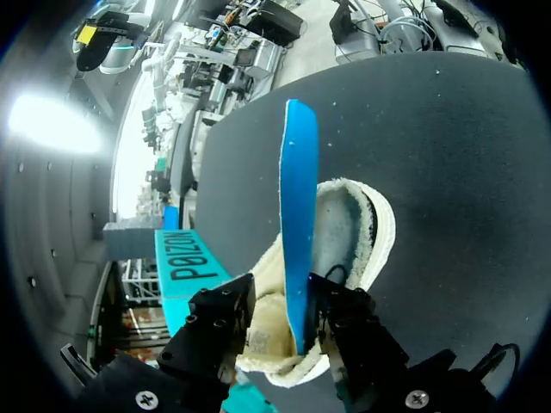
the blue insole at (297, 216) depth (from camera) (cm) ... 10
camera proximity the surface at (145, 308) vs the shoe at (366, 224) ... shoe at (366, 224)
the surface at (171, 239) to the blue insole at (297, 216) straight line (cm) ... 53
depth at the surface at (191, 270) (cm) ... 35
